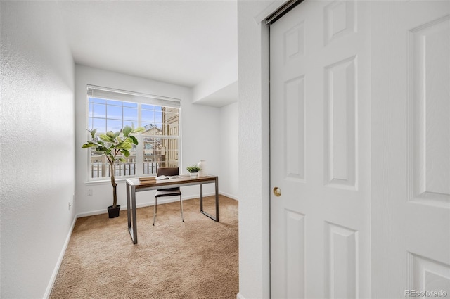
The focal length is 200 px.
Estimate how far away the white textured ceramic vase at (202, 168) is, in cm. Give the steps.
Endpoints: (201, 159), (201, 176)
Actual size: about 27.2 cm
Size in pixels = 176 - 159 = 17 px
Depth = focal length * actual size / size in pixels = 200 * 27.2 / 17 = 320.0 cm
